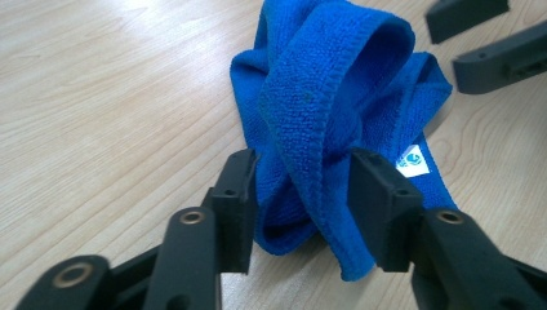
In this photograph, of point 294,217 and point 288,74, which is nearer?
point 288,74

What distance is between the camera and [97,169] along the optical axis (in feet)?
0.537

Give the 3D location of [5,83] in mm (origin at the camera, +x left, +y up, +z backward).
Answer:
(199, 53, -207)

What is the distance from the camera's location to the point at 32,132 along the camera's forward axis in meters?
0.180

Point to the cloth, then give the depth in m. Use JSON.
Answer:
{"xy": [323, 83], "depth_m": 0.081}

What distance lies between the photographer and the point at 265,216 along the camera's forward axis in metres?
0.104

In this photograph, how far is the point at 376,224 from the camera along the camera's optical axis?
0.078 m

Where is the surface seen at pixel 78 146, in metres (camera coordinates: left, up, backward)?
(0.122, 0.005, -0.173)

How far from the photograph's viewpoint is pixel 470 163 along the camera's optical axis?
0.164 metres

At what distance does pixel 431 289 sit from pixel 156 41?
0.251 meters

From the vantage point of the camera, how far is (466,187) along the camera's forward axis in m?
0.155

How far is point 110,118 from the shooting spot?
0.611 ft

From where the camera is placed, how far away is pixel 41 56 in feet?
0.738

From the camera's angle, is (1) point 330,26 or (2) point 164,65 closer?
(1) point 330,26

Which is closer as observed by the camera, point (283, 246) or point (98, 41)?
point (283, 246)

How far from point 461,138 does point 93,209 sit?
21.9 centimetres

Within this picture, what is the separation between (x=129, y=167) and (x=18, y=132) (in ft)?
0.279

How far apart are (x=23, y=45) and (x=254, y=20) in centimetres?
19.5
